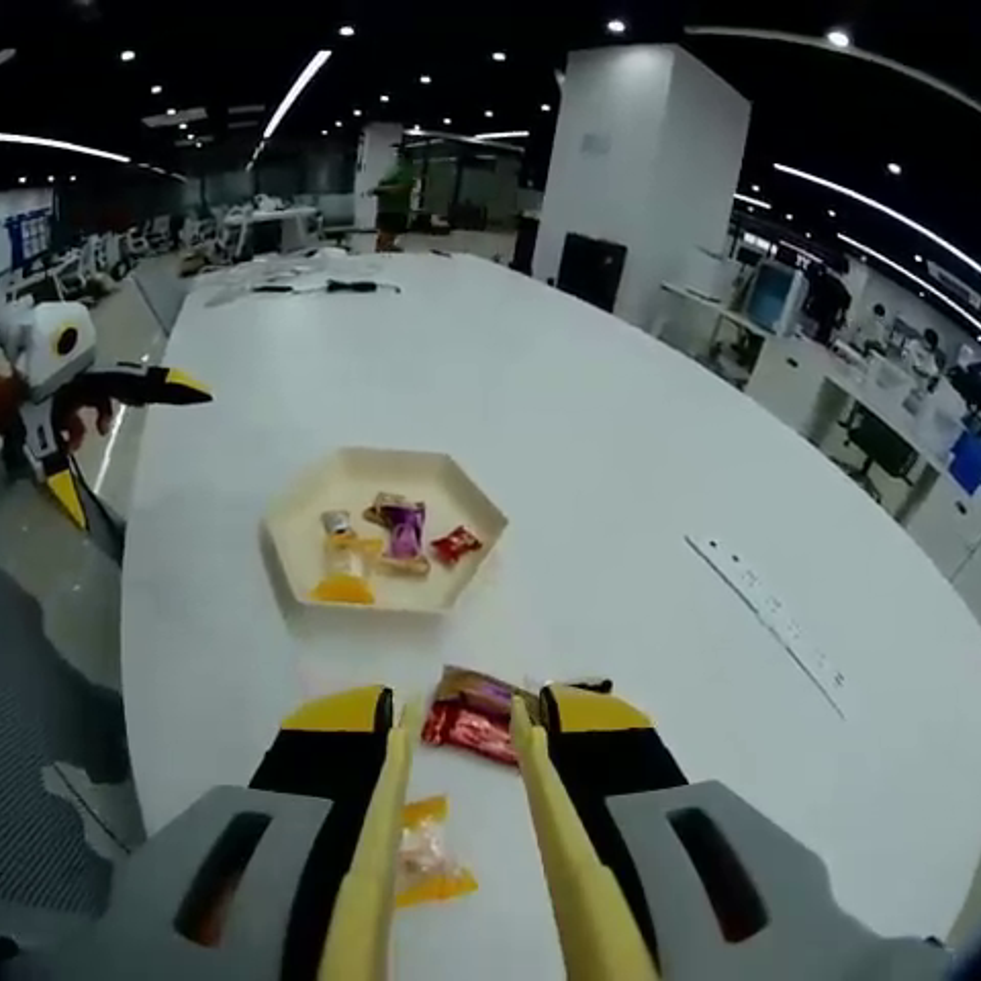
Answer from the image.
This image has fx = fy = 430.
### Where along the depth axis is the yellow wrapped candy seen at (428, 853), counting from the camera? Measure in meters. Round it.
0.19 m

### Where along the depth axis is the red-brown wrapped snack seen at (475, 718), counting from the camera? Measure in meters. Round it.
0.27 m

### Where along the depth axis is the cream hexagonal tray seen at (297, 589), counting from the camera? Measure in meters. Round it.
0.31 m

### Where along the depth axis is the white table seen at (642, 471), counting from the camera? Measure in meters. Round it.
0.55 m

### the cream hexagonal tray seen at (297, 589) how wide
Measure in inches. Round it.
8 in

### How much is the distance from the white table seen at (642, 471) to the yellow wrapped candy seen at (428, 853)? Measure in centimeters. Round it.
50 cm

